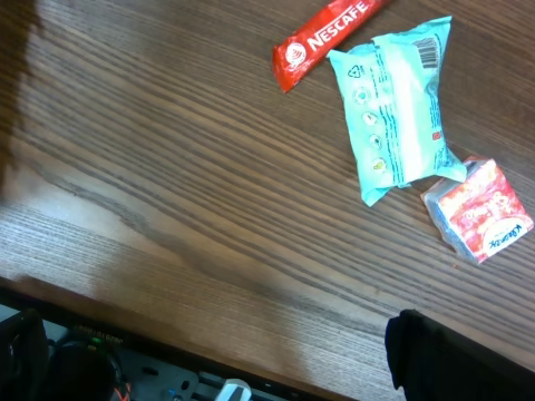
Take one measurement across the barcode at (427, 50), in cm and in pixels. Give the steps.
True size ≈ 2.2 cm
Endpoints: (423, 39), (435, 68)
Size in the image = sqrt((435 - 423)^2 + (68 - 39)^2) = 31 px
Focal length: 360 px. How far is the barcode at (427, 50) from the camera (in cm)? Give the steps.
Distance = focal length * true size / size in the image = 360 * 2.2 / 31 = 25.5 cm
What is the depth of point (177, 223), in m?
0.315
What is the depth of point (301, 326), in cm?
34.3
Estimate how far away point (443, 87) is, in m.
0.283
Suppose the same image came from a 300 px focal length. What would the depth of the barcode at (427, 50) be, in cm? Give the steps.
Distance = focal length * true size / size in the image = 300 * 2.2 / 31 = 21.3 cm
